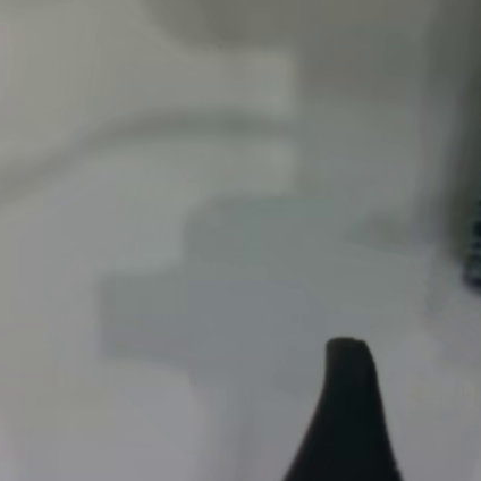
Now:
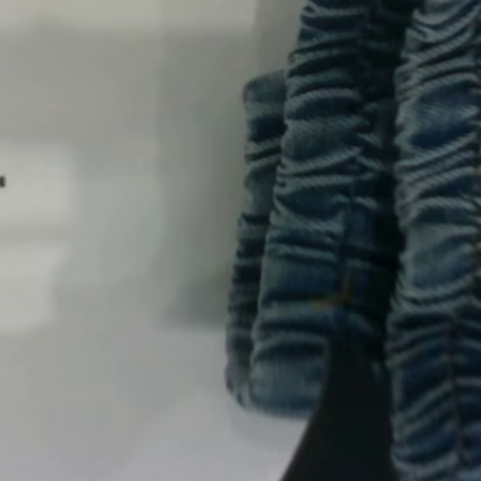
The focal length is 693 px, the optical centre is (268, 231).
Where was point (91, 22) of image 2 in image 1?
out of view
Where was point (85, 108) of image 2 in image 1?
out of view
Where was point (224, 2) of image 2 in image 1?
out of view
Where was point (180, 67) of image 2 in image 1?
out of view
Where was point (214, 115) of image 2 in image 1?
out of view
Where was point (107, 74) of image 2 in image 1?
out of view
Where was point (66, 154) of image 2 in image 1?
out of view
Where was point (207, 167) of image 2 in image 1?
out of view
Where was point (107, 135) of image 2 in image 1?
out of view
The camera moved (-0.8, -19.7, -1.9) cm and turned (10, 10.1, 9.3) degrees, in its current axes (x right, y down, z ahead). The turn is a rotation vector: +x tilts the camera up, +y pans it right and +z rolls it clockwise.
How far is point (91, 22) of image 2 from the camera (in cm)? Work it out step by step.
Match in image 1: out of view, so can't triangulate
Depth by eye ≈ 26.9 cm
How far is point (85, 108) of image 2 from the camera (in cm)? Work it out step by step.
Match in image 1: out of view, so can't triangulate
Depth by eye ≈ 26.6 cm
